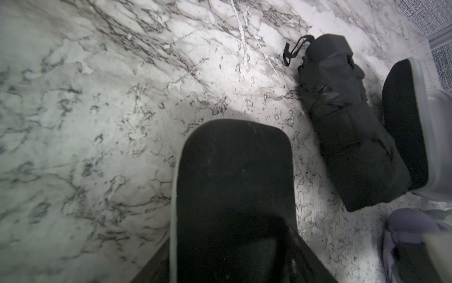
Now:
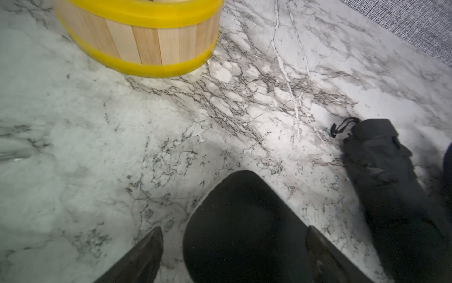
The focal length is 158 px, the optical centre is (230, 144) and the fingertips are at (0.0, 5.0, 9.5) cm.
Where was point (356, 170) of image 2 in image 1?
[311, 99]
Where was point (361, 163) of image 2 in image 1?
[316, 89]
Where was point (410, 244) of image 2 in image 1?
[360, 167]
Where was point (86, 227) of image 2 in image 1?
out of view
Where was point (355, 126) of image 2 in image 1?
[309, 46]
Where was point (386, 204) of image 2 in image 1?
[342, 131]
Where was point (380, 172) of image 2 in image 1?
[335, 96]
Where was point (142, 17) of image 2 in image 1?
out of view
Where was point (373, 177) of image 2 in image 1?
[329, 104]
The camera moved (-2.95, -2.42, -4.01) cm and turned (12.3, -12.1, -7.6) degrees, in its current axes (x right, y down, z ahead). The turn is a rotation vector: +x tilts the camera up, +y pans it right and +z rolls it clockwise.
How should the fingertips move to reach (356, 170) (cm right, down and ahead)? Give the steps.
In image 1: (311, 99)
Lens distortion: small, but non-square pixels can throw off triangulation
Depth by eye ≈ 18.1 cm
Right of the camera ≈ 14.3 cm
Down from the camera ≈ 2.8 cm
Offset = (right, down, depth) − fingertips = (14.3, 2.8, 18.1) − (0.0, 5.0, 9.5) = (14.3, -2.2, 8.6) cm
Between the fingers? no
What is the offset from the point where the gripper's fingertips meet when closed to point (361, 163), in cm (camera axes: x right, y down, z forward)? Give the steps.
In image 1: (316, 89)
Lens distortion: small, but non-square pixels can throw off triangulation
Depth by eye ≈ 17.6 cm
Right of the camera = (x − centre x) × depth / focal length = (361 − 230) × 17.6 / 158 = 14.6 cm
Down from the camera = (y − centre y) × depth / focal length = (163 − 144) × 17.6 / 158 = 2.1 cm
Offset = (right, down, depth) − fingertips = (14.6, 2.1, 17.6) − (0.0, 5.0, 9.5) = (14.6, -2.9, 8.1) cm
Between the fingers? no
